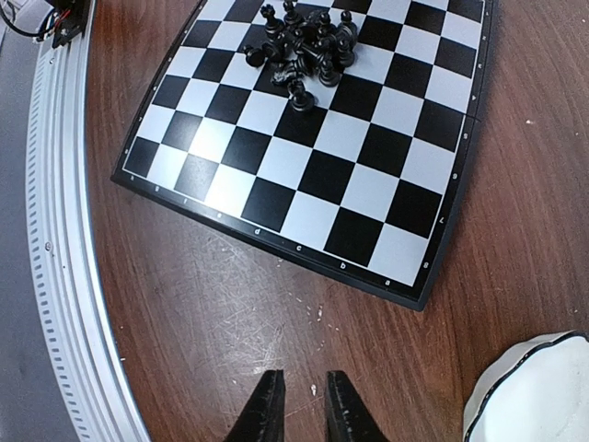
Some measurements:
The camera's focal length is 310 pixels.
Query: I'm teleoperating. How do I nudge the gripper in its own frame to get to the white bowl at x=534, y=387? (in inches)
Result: 7.1 inches right, 3.9 inches down, 1.6 inches forward
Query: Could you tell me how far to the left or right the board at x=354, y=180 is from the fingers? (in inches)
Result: 1.4 inches right
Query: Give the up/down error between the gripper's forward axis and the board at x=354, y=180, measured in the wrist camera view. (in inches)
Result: 1.1 inches up
